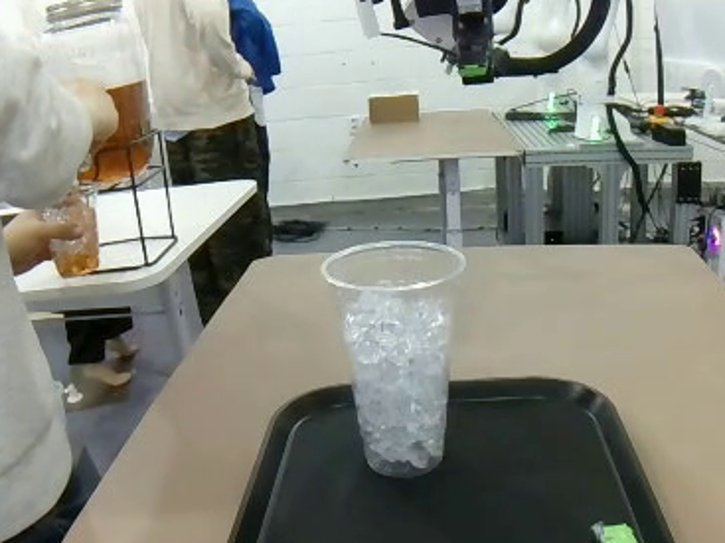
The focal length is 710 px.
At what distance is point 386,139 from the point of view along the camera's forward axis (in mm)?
2775

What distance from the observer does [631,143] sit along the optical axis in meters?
2.411

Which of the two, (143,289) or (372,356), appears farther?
(143,289)

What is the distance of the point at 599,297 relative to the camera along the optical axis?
75.1cm

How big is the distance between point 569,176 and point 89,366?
79.53 inches

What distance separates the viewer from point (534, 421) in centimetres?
53.1

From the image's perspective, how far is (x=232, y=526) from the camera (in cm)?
42.3

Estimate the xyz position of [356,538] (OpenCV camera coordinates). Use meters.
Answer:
(-0.005, 0.165, 0.422)

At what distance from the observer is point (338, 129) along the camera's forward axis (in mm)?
4256

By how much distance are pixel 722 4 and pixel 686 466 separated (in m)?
2.277

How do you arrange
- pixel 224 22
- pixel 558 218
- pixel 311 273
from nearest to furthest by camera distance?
pixel 311 273
pixel 224 22
pixel 558 218

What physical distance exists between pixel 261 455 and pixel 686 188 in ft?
7.844

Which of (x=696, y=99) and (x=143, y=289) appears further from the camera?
(x=696, y=99)

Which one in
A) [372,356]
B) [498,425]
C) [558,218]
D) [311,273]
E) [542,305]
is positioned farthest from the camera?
[558,218]

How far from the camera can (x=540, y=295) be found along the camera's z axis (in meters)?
0.771

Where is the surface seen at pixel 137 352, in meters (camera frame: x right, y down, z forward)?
(-0.865, 0.295, 2.629)

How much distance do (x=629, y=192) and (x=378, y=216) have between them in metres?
1.920

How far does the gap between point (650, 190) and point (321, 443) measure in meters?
2.457

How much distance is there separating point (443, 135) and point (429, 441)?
2.427 meters

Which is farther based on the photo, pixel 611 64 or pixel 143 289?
pixel 611 64

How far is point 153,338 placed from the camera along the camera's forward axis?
2.631 metres

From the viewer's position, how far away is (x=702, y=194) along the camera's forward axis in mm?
2644

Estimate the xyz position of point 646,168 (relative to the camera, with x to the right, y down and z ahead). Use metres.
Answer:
(1.097, -0.420, 2.614)
